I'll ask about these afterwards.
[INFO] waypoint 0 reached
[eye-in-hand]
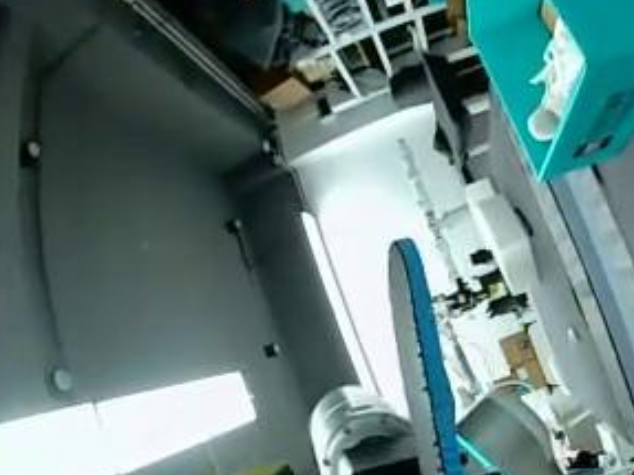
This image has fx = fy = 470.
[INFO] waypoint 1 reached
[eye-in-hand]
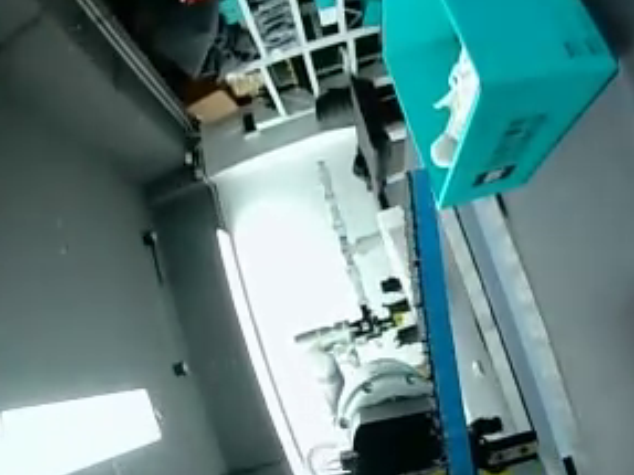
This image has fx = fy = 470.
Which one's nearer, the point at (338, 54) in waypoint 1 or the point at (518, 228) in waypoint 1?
the point at (518, 228) in waypoint 1
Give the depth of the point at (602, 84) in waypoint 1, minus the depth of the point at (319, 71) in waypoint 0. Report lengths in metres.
-4.37 m
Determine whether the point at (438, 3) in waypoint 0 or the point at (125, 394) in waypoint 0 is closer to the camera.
the point at (125, 394) in waypoint 0
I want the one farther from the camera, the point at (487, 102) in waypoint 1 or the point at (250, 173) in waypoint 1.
the point at (250, 173) in waypoint 1
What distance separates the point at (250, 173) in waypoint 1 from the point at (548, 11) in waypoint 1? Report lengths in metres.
~5.00 m
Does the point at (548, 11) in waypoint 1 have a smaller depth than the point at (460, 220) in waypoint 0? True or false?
true
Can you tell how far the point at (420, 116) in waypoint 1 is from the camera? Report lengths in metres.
~0.73 m
